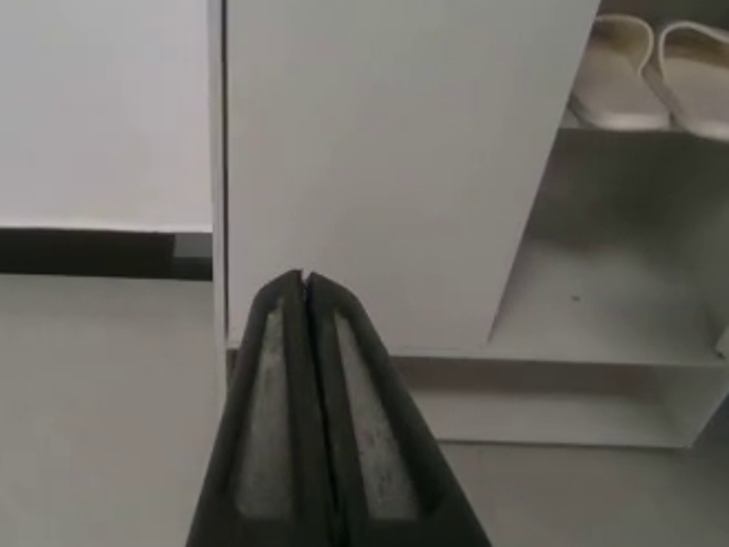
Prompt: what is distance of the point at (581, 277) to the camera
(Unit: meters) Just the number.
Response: 0.898

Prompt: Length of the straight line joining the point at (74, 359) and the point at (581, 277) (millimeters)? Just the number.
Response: 636

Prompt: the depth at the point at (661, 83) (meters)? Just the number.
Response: 0.733

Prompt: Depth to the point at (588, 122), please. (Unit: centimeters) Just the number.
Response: 69.0

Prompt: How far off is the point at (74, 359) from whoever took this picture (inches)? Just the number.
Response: 35.2

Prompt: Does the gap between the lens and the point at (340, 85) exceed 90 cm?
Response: No.

